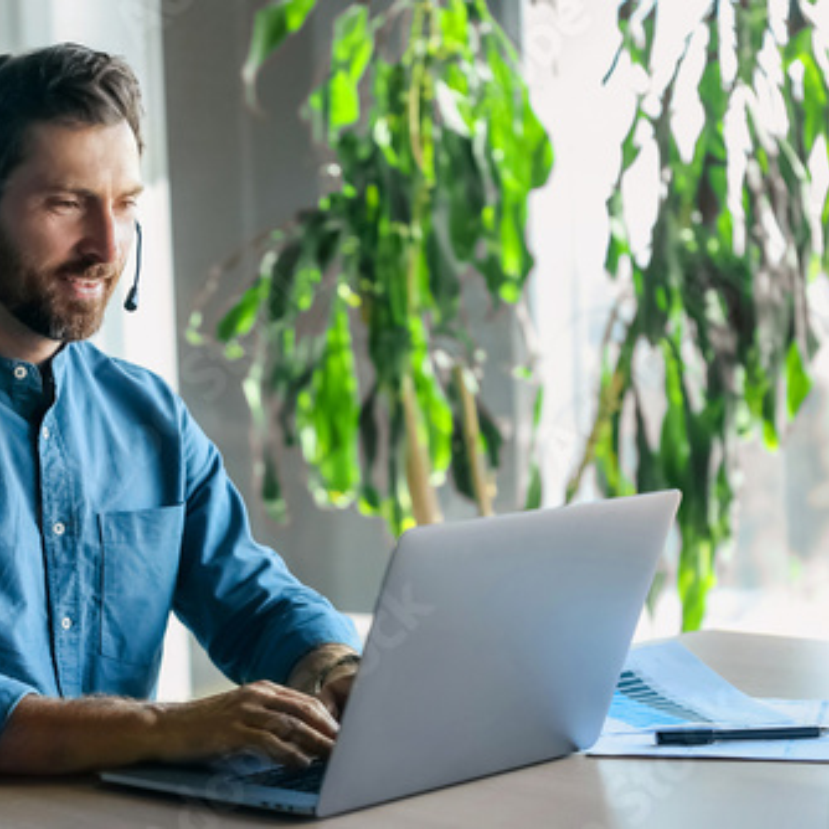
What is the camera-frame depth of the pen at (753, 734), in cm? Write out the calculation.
Edges: (654, 733), (828, 730)
True size across the line of sight ~ 15.8 cm
Size in pixels = sqrt((828 - 654)**2 + (733 - 730)**2) = 174 px
Focal length ~ 1450 px
Depth = focal length * true size / size in pixels = 1450 * 15.8 / 174 = 131.7 cm
